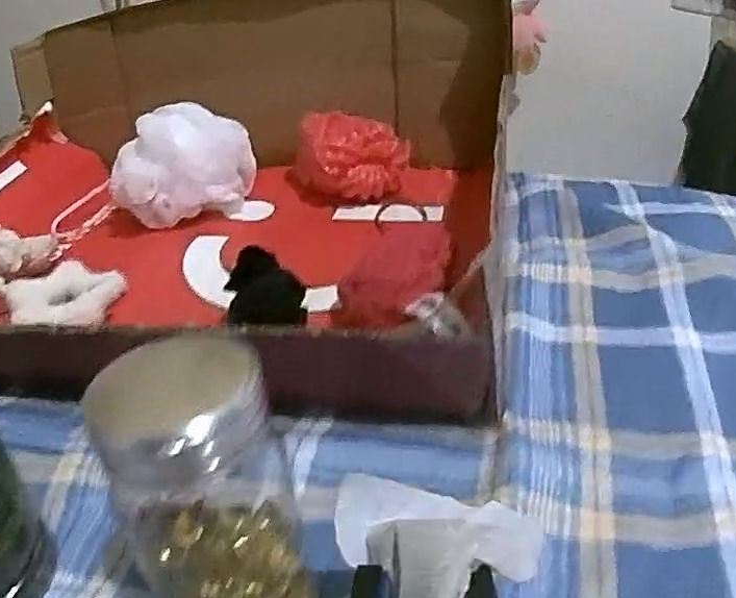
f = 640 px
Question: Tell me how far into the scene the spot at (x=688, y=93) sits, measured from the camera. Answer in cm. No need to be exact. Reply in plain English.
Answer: Looking through the camera, the spot at (x=688, y=93) is about 116 centimeters away.

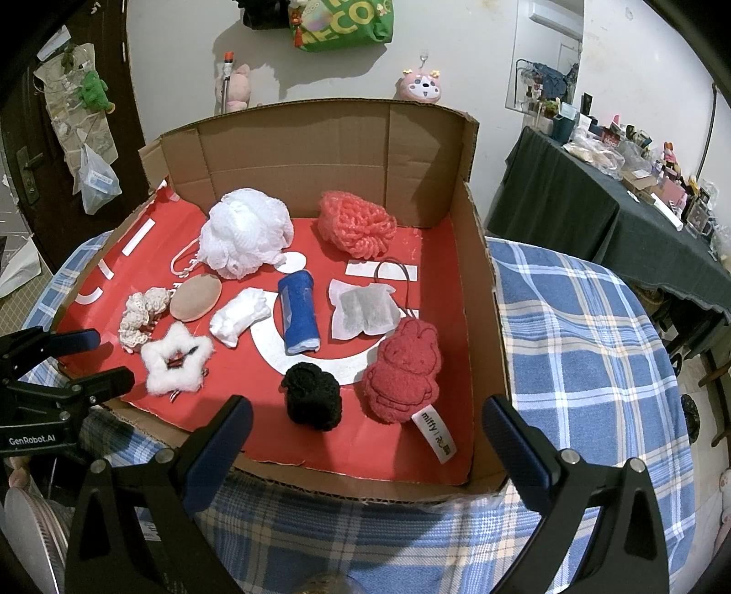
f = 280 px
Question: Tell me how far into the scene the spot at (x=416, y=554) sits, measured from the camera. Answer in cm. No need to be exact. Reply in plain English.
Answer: Looking through the camera, the spot at (x=416, y=554) is about 11 centimeters away.

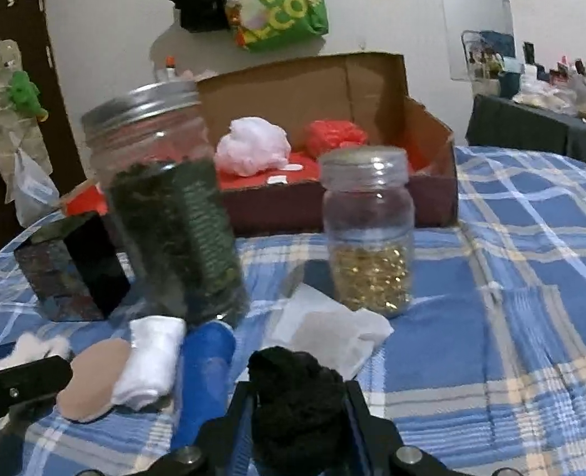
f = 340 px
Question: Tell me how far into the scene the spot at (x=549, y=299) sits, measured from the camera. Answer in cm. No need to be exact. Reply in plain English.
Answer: Looking through the camera, the spot at (x=549, y=299) is about 14 centimeters away.

